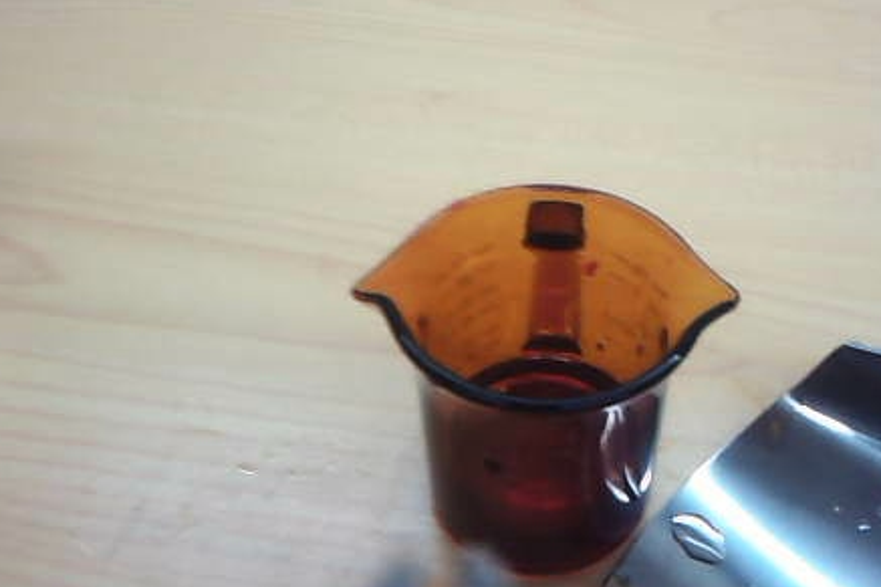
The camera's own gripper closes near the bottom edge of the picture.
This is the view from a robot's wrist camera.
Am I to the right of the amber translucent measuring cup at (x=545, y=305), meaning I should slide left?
no

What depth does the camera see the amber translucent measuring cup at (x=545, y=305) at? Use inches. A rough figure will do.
about 8 inches

